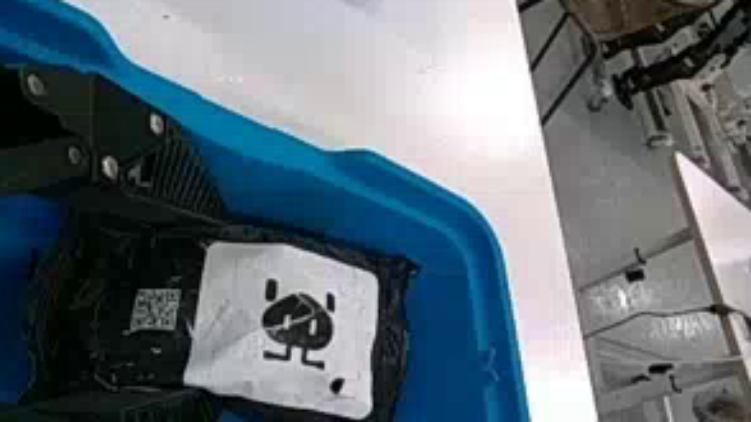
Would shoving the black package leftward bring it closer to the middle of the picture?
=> no
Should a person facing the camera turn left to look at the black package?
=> no
